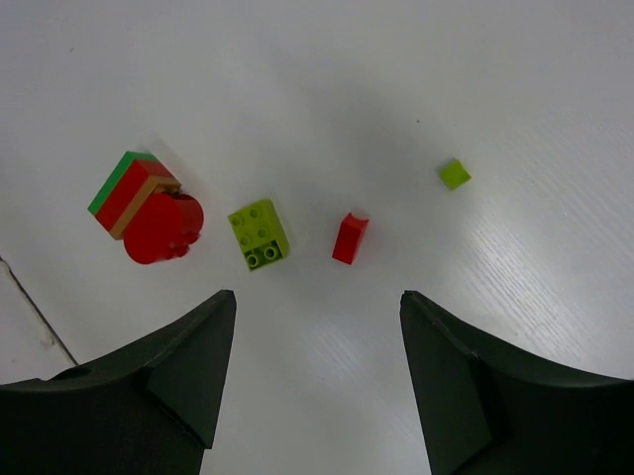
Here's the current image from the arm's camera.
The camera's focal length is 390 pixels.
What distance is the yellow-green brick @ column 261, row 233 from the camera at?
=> Approximately 295 millimetres
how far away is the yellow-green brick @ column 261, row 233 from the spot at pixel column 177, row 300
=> Approximately 111 millimetres
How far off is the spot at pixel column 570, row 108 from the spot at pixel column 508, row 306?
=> Approximately 136 millimetres
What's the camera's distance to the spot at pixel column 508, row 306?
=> Approximately 271 millimetres
